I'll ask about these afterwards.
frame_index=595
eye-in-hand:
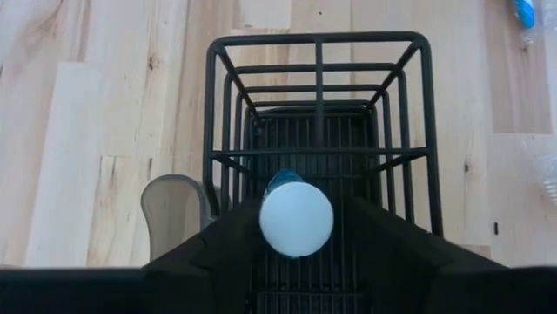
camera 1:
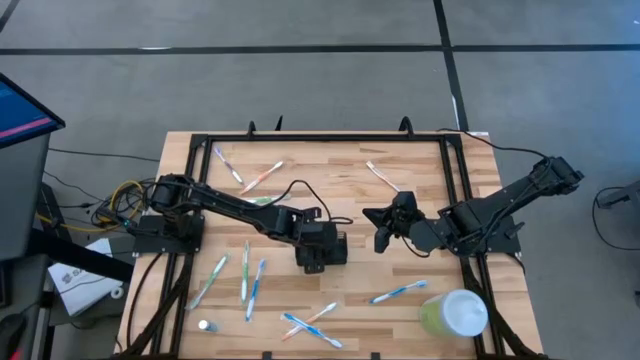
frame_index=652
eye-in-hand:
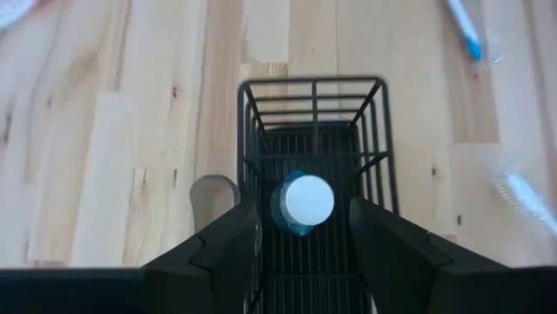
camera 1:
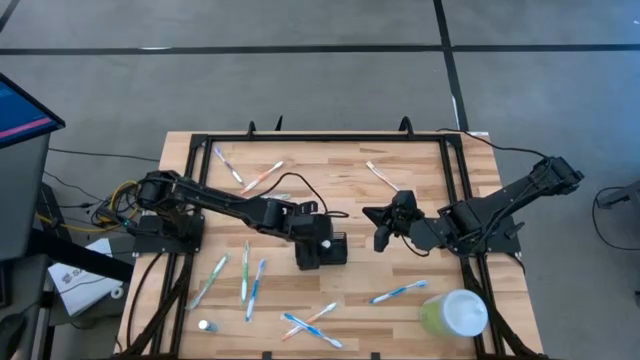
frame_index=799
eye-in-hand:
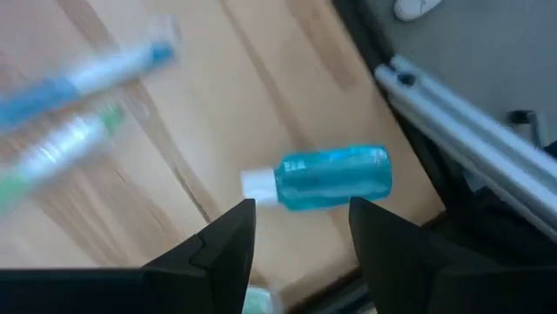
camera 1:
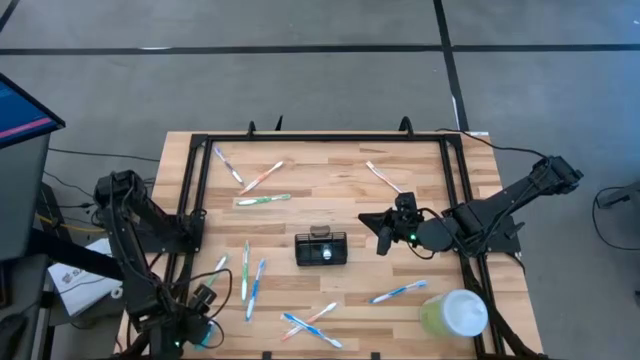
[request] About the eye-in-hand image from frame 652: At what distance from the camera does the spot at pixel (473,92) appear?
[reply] 241 mm
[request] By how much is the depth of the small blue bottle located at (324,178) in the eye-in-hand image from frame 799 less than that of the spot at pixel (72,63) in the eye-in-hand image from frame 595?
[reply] 46 mm
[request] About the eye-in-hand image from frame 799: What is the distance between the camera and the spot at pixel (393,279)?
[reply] 75 mm
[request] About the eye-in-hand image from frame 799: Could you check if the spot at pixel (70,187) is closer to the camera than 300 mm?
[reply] yep
